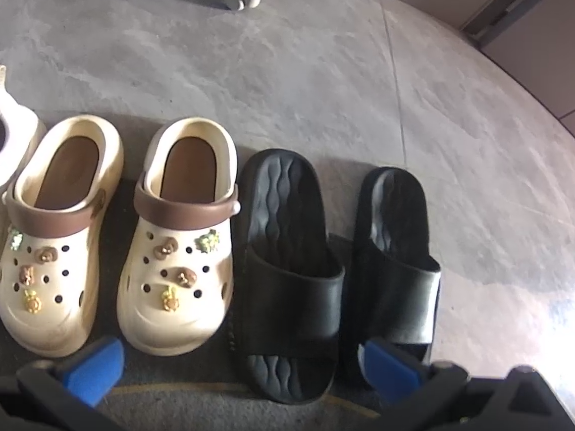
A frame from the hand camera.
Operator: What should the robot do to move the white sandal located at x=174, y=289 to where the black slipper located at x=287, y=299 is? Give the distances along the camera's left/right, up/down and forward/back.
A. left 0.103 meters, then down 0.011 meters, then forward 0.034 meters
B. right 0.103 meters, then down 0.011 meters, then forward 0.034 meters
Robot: B
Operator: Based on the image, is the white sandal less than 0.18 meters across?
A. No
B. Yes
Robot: B
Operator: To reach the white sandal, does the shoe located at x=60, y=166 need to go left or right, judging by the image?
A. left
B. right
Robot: B
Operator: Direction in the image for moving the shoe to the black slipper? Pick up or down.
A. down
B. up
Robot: A
